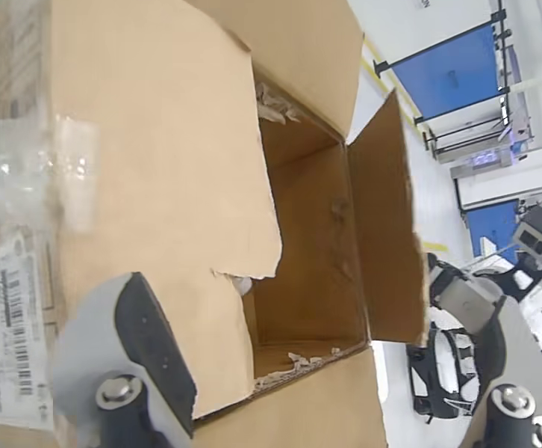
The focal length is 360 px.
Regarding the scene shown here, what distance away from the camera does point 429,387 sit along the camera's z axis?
2.52 meters

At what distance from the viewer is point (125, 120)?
7.27 inches

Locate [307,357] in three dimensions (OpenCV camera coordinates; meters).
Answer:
(0.031, 0.115, 0.298)

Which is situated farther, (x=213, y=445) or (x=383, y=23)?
(x=383, y=23)

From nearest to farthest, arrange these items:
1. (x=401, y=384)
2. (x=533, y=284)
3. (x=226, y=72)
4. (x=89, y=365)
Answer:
(x=89, y=365)
(x=226, y=72)
(x=533, y=284)
(x=401, y=384)

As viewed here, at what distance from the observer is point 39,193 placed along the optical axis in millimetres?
160

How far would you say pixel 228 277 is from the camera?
0.21 metres

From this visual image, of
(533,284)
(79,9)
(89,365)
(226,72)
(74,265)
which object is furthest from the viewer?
(533,284)

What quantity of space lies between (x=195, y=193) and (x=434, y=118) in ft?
15.92

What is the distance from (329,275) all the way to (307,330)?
0.07 meters

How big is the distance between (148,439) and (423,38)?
142.36 inches

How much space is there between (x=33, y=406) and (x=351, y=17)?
417mm

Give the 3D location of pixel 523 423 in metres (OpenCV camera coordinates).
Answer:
(0.051, 0.040, 0.059)

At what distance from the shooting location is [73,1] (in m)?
0.18

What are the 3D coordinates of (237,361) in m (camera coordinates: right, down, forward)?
(-0.020, 0.080, 0.203)

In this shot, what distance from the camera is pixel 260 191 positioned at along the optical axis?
0.25 metres

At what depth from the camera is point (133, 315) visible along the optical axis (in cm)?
9.4

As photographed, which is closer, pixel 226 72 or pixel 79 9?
pixel 79 9

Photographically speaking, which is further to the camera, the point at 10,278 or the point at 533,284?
the point at 533,284

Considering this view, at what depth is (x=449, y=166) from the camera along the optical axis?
5.75 m

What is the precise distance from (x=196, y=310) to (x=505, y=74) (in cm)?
435.3

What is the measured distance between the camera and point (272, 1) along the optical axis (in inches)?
11.71

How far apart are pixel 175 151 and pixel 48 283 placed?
0.09 meters
